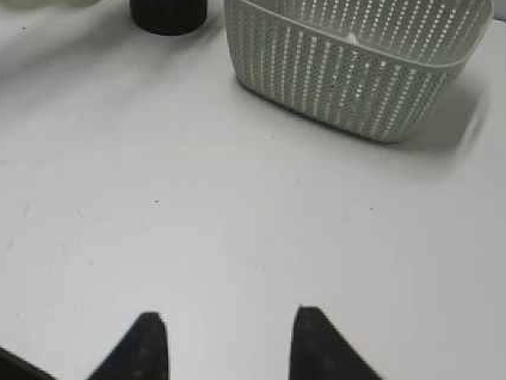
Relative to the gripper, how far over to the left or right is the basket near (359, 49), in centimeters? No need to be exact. Maybe 10 cm right.
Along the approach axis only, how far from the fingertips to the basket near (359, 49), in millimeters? Looks like 342 mm.
